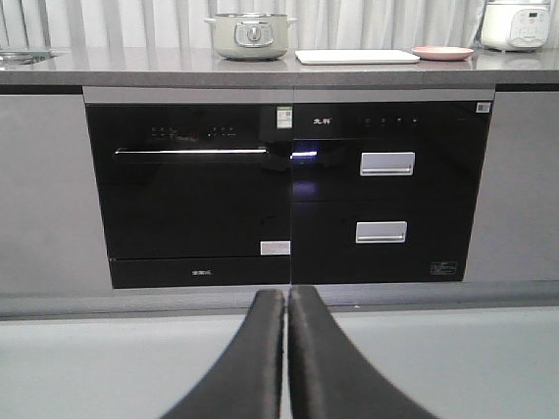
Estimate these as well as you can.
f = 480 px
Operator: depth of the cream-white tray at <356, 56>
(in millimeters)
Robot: Depth: 1610 millimeters.
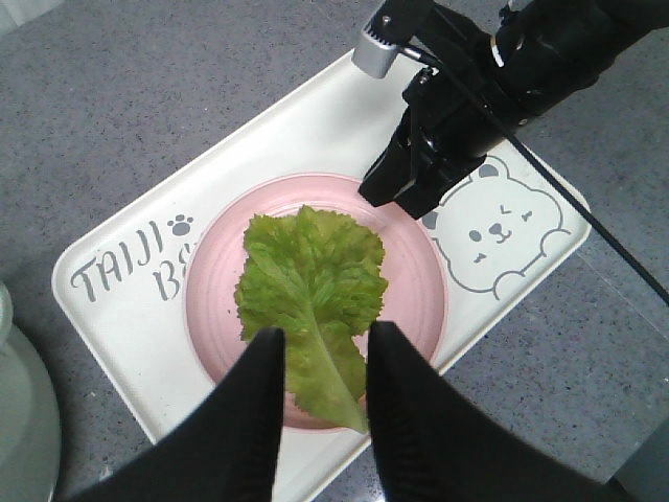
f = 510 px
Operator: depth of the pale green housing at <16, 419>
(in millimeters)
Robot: Depth: 314 millimeters.
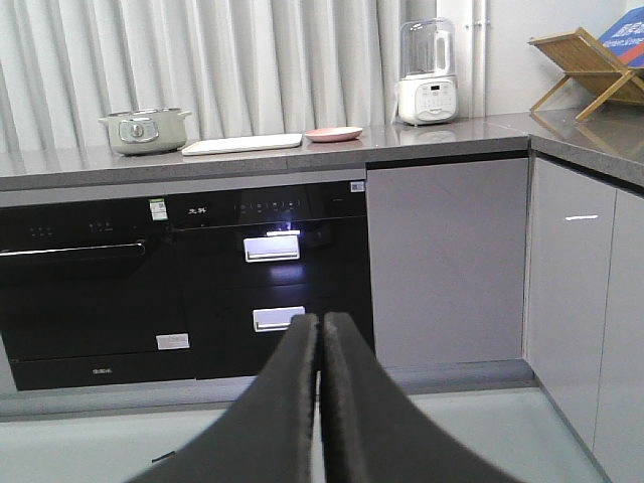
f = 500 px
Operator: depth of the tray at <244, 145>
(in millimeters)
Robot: Depth: 1649 millimeters.
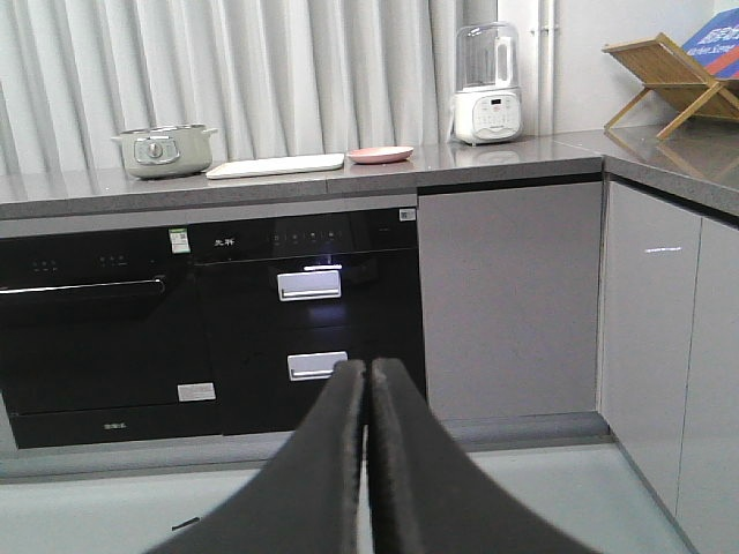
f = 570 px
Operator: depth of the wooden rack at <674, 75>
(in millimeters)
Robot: Depth: 1618 millimeters.
